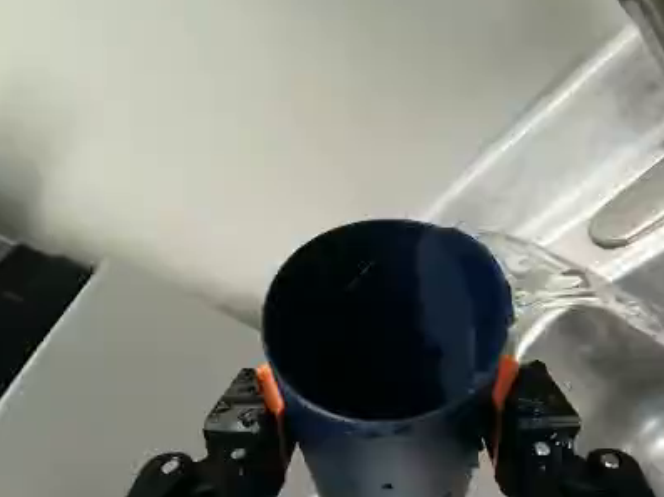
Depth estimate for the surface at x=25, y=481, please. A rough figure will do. 0.29 meters
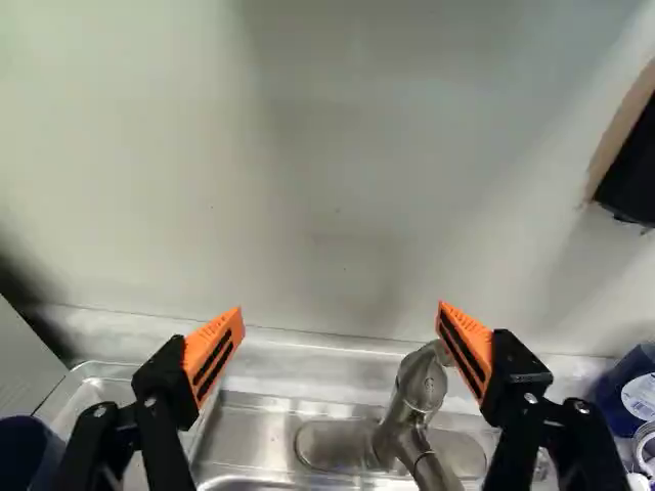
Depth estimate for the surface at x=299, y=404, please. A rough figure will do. 0.38 meters
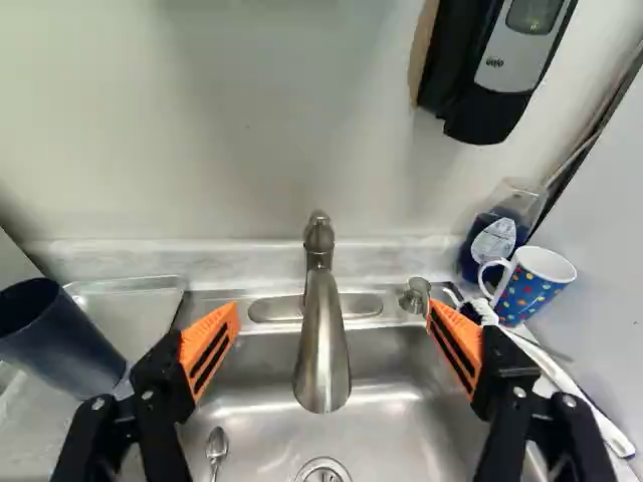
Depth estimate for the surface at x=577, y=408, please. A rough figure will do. 0.10 meters
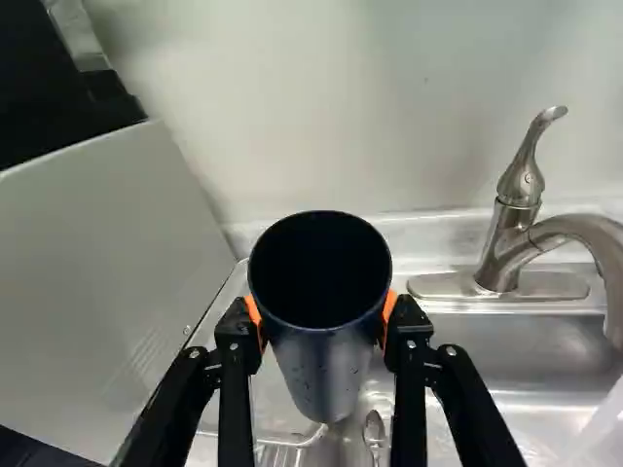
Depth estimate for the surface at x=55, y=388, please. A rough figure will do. 0.22 meters
